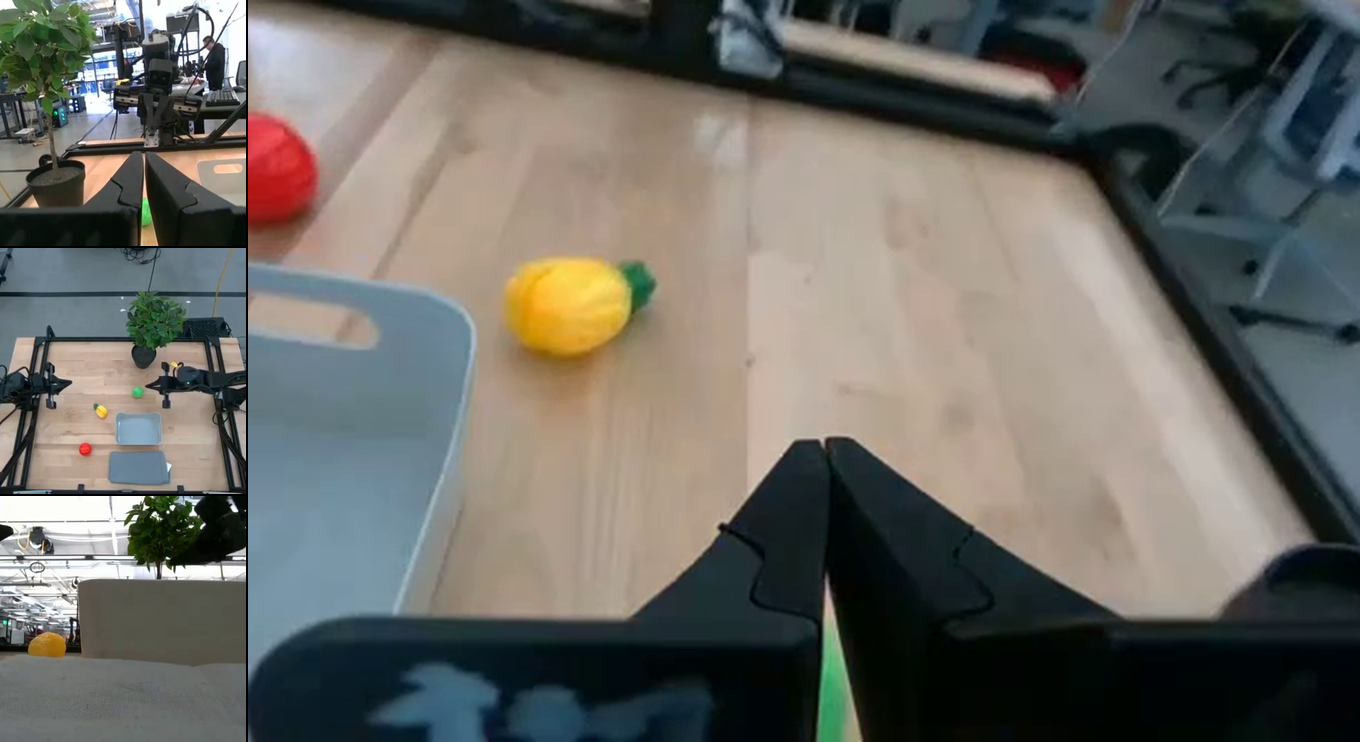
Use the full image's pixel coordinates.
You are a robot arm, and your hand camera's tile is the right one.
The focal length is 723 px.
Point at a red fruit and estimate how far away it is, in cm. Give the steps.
Location: (253, 167)
Opposite edges: (253, 112), (253, 228)
Span in the image = 228 − 112 = 116 px
Actual span ≈ 5.7 cm
Distance from the camera = focal length × actual span ÷ span in the image = 723 × 5.7 ÷ 116 = 35.5 cm
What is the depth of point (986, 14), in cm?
254.7
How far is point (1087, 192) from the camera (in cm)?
60.1
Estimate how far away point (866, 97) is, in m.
0.60
